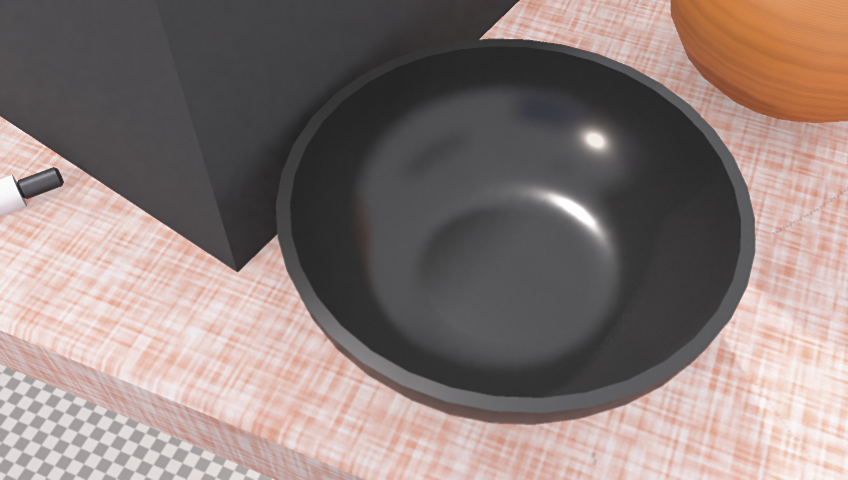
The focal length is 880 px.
### Compute the depth of the plug @ 27,189 in camera coordinates. Give it in cm. A rough figure will do. Number only.
23

### Now find how far the bowl @ 515,230 is from the spot at 240,129. Give it in cm. A rough figure will do. Number only.
7

### What depth does the camera see the bowl @ 515,230 at (cm)? A rough figure will do. Number only.
22

### Which object, the spot at 330,366 or the spot at 667,10, has more distance to the camera?
spot at 667,10

### How far does the spot at 330,366 sit from the plug @ 27,189 (cm)? A rough figure will do. Number only.
10

